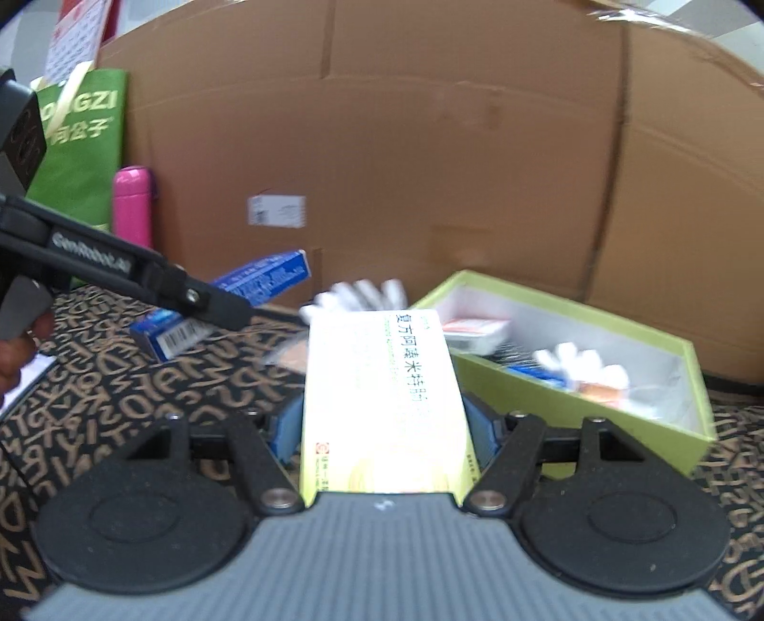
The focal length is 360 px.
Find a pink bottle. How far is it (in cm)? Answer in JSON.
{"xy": [132, 206], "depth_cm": 42.4}
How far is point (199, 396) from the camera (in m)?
0.30
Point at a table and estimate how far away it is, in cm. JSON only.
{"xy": [96, 382], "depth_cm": 27.6}
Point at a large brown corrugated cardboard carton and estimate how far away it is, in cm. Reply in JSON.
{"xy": [430, 144], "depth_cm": 36.1}
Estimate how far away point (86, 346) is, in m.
0.33
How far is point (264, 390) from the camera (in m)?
0.32
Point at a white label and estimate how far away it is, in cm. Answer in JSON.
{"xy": [277, 211], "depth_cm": 43.4}
